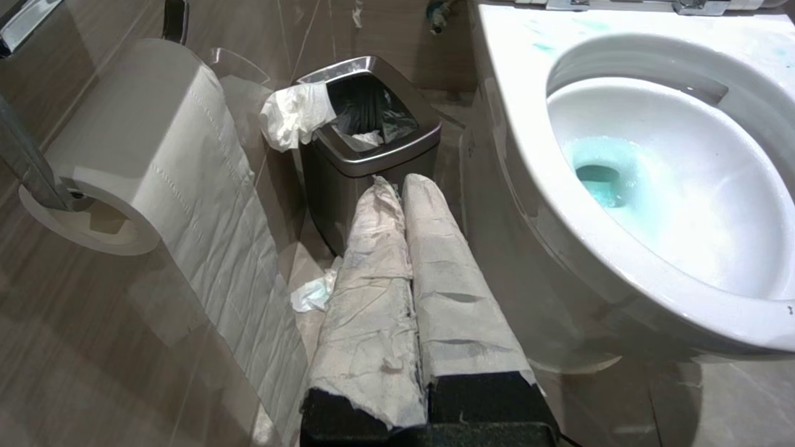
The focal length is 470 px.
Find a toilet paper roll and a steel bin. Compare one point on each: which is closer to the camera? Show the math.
Toilet paper roll: pixel (129, 148), depth ≈ 21.8 cm
Steel bin: pixel (368, 156), depth ≈ 65.8 cm
Compare the depths: 21.8 < 65.8
Closer to the camera: toilet paper roll
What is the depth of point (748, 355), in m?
0.377
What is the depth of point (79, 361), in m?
0.317
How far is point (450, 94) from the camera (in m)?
1.195
